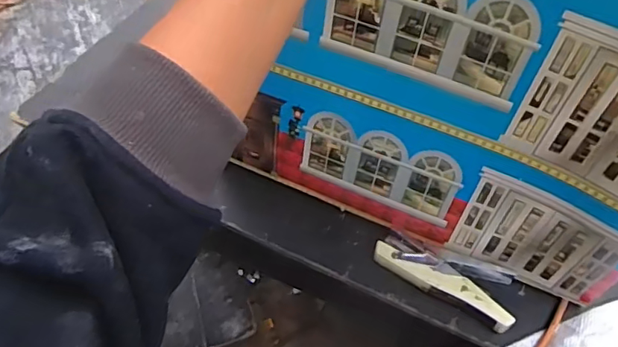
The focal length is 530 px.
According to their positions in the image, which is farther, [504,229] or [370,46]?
[504,229]

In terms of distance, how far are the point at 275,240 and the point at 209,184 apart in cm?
36.6

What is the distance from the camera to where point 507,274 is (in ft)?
2.028

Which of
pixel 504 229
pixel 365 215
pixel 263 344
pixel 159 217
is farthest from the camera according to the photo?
pixel 263 344

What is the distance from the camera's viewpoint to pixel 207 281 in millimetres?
1129

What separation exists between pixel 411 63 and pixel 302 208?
264 millimetres

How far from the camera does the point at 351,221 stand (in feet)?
2.191

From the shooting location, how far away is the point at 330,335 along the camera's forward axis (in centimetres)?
109.4

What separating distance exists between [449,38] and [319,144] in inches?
8.19

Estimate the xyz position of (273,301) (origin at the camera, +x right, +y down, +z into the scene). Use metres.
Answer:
(-0.076, 0.272, 1.128)

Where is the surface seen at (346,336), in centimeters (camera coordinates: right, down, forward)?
(7.6, 33.2, 108.8)

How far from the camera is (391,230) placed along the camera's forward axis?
0.651 meters

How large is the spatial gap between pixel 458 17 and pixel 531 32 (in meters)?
0.058

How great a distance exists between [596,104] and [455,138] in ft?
0.439

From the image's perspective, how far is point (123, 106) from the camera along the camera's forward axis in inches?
10.52

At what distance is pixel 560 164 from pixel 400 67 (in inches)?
6.68

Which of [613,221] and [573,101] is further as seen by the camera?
[613,221]

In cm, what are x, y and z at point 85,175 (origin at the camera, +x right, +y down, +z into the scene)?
(-10.1, 0.1, 24.1)

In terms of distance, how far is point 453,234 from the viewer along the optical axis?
2.016 ft

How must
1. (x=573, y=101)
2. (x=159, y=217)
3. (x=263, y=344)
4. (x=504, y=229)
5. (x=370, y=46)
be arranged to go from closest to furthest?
1. (x=159, y=217)
2. (x=573, y=101)
3. (x=370, y=46)
4. (x=504, y=229)
5. (x=263, y=344)

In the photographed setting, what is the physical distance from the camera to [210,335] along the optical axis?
1069 millimetres

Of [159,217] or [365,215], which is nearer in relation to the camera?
[159,217]

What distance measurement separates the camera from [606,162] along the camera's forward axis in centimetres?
45.1
